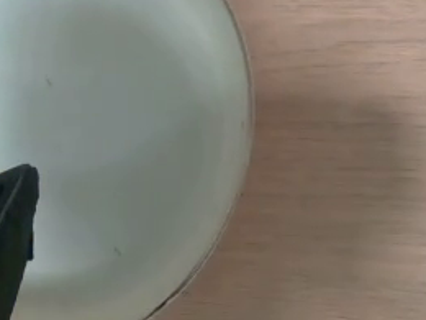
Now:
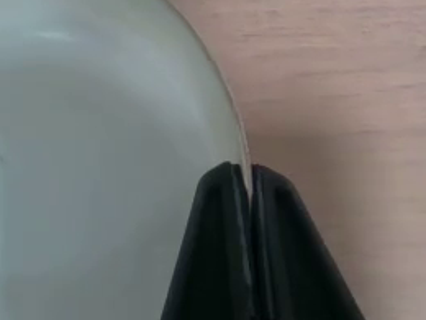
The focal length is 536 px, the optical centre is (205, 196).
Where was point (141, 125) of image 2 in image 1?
[200, 82]
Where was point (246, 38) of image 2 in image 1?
[299, 8]
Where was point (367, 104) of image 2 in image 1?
[406, 71]
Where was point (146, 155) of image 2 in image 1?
[203, 108]
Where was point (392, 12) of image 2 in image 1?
out of view
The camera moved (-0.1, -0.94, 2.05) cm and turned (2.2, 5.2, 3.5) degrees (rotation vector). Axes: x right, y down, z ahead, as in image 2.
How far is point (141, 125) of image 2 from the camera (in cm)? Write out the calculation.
In image 1: (200, 82)
Lens distortion: small
With the camera's turn undone = (200, 82) rotated by (-2.2, -5.2, -3.5) degrees = (145, 105)
Parallax in y = 105 - 125 = -20 px
Pixels from centre = 105 - 196 = -91 px
Depth = (focal length × move down - pixels from centre × move ahead) / parallax = (536 × (-0.94) - (-91) × 2.05) / (-20) = (-503.84 - (-186.55)) / (-20) = -317.29 / (-20) = 15.9 cm
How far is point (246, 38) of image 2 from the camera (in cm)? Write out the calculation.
In image 1: (299, 8)
Lens distortion: small
With the camera's turn undone = (299, 8) rotated by (-2.2, -5.2, -3.5) degrees = (238, 29)
Parallax in y = 29 - 38 = -9 px, too small to triangulate
Depth by eye ≈ 15.9 cm
